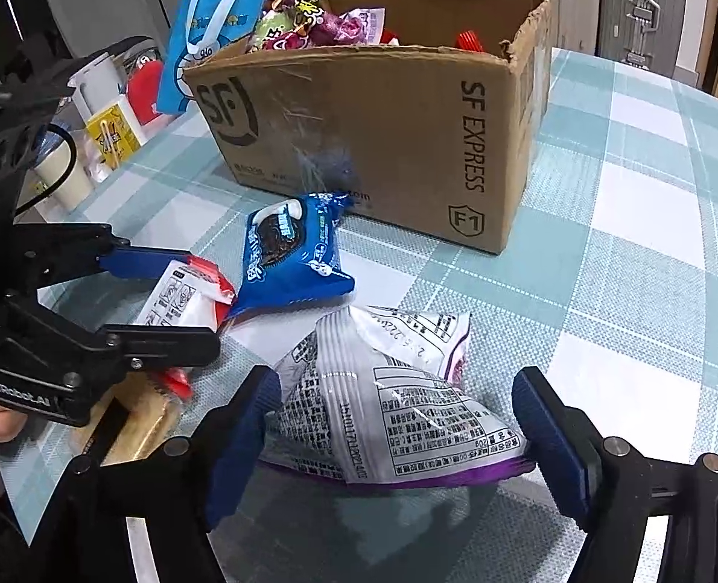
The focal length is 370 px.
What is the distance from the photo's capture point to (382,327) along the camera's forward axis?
114 millimetres

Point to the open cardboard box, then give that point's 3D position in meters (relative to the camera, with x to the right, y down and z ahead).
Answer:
(381, 132), at (0.009, -0.070, 0.154)

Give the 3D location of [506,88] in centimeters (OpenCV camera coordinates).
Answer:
(4.8, -6.9, 10.5)

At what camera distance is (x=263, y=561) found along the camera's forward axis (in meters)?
0.116

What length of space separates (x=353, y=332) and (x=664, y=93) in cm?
43.4

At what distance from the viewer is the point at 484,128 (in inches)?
4.81

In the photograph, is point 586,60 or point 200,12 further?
point 200,12

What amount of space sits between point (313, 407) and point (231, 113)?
183 millimetres

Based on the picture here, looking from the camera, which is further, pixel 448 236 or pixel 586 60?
pixel 586 60

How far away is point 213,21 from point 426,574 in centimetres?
69.1

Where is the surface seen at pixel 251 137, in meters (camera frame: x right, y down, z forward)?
(-0.068, -0.094, 0.208)

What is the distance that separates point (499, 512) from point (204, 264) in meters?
0.177

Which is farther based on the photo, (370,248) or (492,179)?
(370,248)

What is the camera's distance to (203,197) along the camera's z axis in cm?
27.4

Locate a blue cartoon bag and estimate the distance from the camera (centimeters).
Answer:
(206, 36), 46.4 centimeters

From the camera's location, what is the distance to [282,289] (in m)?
0.167

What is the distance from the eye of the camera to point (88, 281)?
0.250 m

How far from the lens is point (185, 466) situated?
6.8 cm

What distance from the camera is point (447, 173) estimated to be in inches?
5.94
